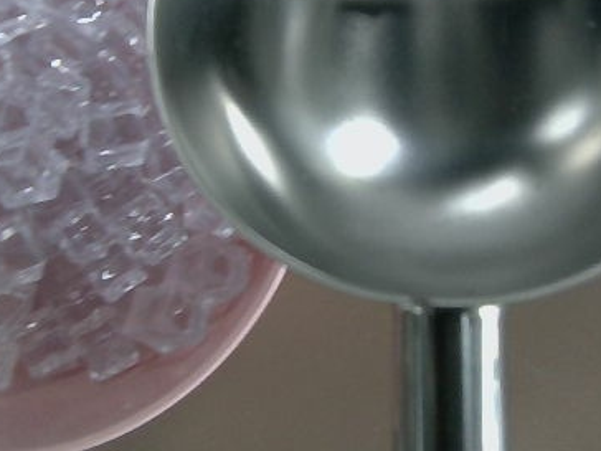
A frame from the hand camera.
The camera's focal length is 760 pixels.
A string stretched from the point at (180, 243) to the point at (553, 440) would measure 171 mm.
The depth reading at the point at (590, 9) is 140 mm.
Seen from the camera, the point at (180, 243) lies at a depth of 286 mm.
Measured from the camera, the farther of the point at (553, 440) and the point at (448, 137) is the point at (553, 440).
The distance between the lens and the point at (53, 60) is 291 mm.
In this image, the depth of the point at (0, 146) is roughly 292 mm.
